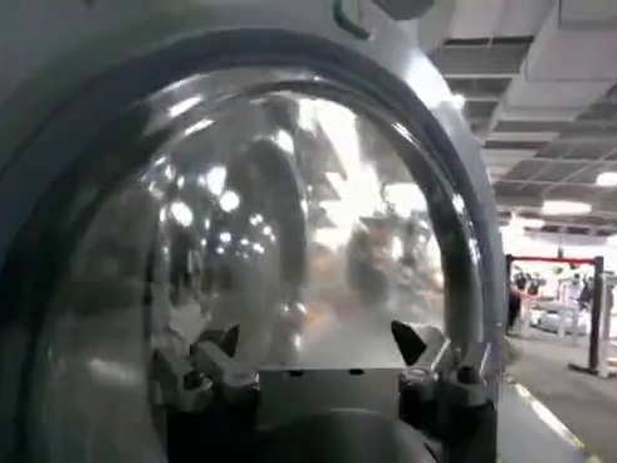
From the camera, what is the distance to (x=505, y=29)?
225.35 inches

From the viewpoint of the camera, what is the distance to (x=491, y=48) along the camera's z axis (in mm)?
6388

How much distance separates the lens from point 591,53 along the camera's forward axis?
5.316 m

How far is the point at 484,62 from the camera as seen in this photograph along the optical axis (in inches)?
251.00

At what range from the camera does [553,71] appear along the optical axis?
5850 mm
